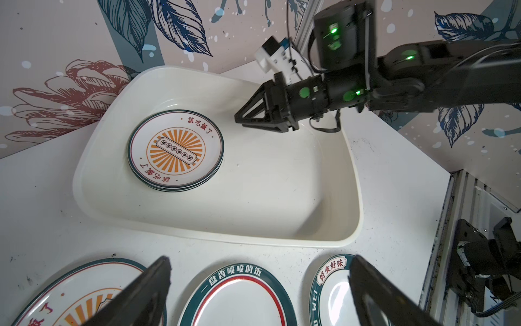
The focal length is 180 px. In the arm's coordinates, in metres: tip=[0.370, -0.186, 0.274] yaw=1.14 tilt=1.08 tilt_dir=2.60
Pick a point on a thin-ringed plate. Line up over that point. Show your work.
Thin-ringed plate: at (241, 295)
Going straight down, the gripper lands at: (225, 286)
Offset right in the image ≈ 0.026 m
Offset up in the image ≈ -0.012 m
Image right, in the arm's axes = (cos(yaw), sin(yaw)) = (cos(1.14), sin(1.14)) = (0.418, 0.909)
Image up, in the arm's axes = (-sin(yaw), cos(yaw)) = (-0.909, 0.418)
Move = offset right × image right + offset up × image up = 0.026 × (0.418, 0.909) + (-0.012) × (-0.909, 0.418) = (0.022, 0.019) m
Target = tip + move = (0.370, -0.186) + (0.022, 0.019) = (0.392, -0.167) m
Length of the move = √(0.022² + 0.019²) = 0.029 m
Lined up already (within 0.02 m)? 0.029 ≥ 0.02, so no
